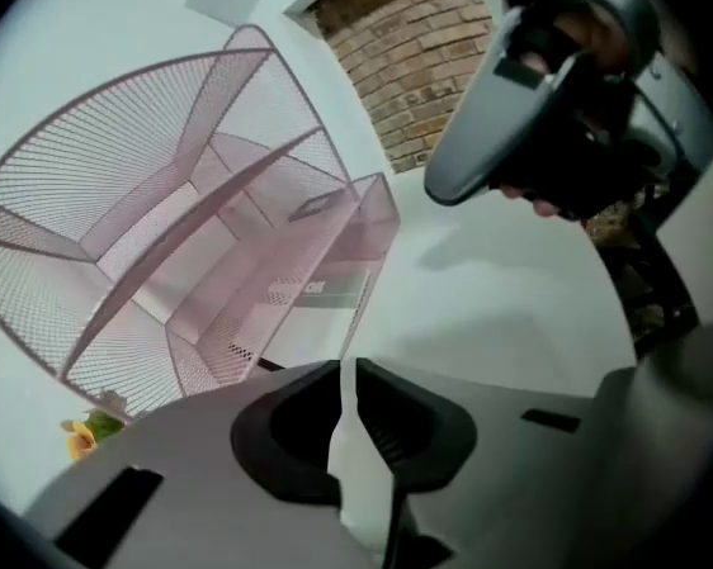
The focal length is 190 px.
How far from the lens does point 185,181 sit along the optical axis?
0.247m

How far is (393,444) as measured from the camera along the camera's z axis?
0.074m

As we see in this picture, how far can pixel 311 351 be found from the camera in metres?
0.187

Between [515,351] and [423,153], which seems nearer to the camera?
[515,351]

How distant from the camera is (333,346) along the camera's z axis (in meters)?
0.179

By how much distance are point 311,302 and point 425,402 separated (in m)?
0.193

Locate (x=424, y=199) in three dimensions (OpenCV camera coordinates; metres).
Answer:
(0.114, -0.141, 0.293)

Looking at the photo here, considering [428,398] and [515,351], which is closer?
[428,398]

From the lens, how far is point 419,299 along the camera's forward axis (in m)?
0.178

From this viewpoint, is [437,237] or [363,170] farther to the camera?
[363,170]

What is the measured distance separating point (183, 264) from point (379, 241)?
0.369 meters

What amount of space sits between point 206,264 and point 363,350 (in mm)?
361

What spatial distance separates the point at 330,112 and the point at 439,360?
712 millimetres

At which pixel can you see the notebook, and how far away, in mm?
(315, 292), 247 mm

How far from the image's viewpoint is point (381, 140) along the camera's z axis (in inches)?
26.04

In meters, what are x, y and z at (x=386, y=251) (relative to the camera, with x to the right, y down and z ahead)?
(0.038, -0.042, 0.240)

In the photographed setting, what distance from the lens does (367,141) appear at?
61.5cm

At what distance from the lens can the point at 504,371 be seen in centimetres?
10.7
